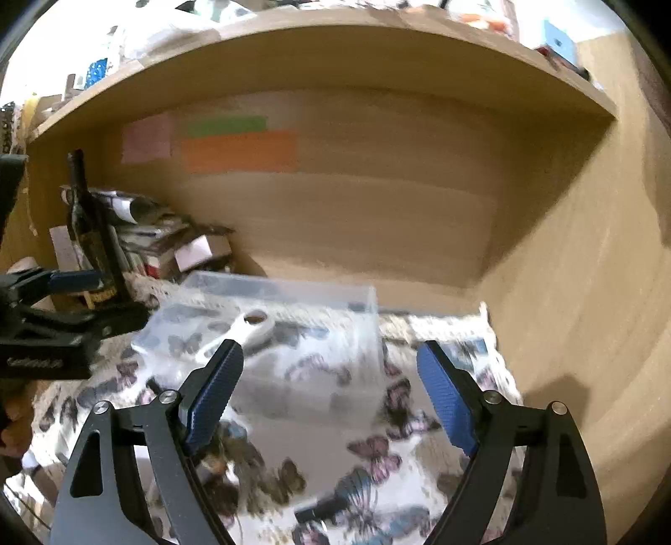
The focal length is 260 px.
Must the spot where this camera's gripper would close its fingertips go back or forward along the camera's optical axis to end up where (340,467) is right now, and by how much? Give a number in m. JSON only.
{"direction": "forward", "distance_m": 0.063}

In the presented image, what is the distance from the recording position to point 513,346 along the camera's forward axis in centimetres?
25.2

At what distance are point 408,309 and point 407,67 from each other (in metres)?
0.338

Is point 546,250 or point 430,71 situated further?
point 546,250

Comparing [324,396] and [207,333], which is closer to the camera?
[324,396]

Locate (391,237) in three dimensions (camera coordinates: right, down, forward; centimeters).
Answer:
(9.7, -6.2, 38.7)

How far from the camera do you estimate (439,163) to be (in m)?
0.319

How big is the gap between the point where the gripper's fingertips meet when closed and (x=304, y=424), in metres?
0.155

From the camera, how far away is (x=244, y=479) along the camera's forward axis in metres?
0.171

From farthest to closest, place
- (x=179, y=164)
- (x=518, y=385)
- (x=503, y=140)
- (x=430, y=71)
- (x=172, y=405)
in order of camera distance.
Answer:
(x=179, y=164)
(x=503, y=140)
(x=518, y=385)
(x=430, y=71)
(x=172, y=405)

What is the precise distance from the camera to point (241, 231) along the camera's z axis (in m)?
0.418

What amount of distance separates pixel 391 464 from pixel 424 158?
37.5cm

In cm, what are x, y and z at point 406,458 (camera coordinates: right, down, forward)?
(7.5, 17.6, 19.8)

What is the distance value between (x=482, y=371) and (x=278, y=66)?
1.415ft

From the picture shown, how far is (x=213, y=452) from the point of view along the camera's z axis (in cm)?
18.9

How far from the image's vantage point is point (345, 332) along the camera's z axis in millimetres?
360

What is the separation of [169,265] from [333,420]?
1.115 ft

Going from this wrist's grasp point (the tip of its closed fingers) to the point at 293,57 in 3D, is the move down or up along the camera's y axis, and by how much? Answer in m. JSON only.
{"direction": "up", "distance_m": 0.228}

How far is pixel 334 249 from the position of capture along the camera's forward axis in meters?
0.411

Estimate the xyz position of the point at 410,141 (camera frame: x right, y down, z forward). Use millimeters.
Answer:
(114, -189, 311)

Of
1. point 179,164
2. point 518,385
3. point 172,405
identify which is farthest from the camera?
point 179,164

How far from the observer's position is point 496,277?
0.326 metres

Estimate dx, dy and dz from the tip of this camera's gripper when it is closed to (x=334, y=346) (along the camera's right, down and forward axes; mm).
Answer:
(6, 55, 205)

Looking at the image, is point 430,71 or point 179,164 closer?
point 430,71

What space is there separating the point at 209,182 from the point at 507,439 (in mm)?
465

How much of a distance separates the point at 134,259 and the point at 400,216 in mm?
427

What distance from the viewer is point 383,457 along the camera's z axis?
201 mm
